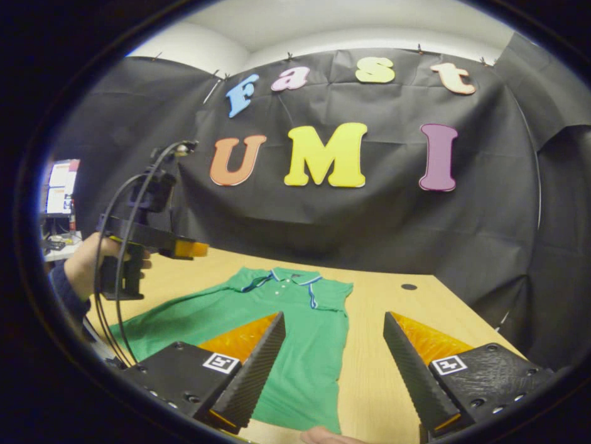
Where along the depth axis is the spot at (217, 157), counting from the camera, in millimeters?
986 mm
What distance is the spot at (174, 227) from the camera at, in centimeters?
105.8 cm
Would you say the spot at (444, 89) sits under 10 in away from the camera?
no
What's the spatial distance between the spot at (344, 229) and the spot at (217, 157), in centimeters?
79.0 cm
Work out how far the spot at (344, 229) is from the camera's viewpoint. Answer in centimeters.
74.6 cm
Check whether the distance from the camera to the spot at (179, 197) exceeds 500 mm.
yes
